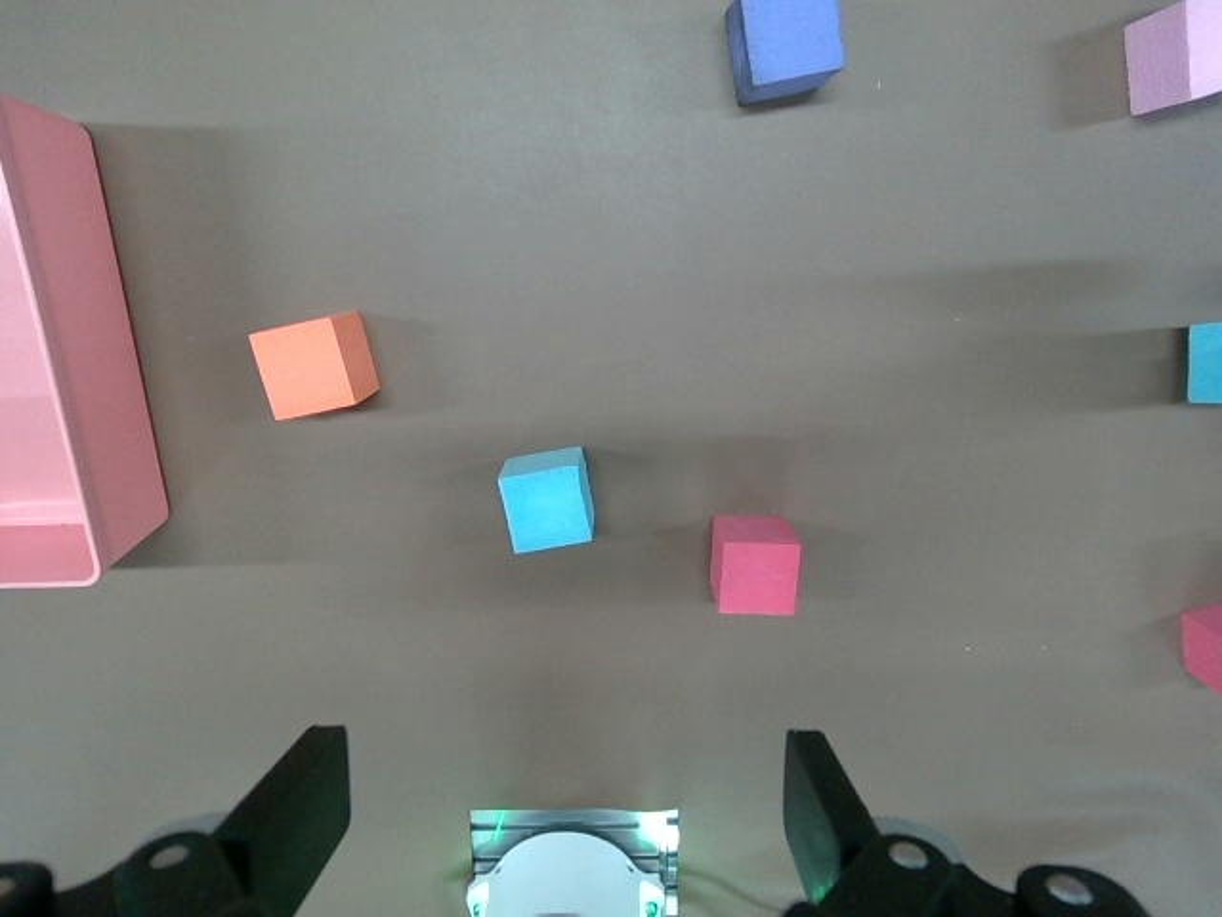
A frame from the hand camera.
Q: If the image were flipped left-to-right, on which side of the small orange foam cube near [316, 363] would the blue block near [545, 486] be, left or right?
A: left
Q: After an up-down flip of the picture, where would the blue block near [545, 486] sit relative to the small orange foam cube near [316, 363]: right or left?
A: right
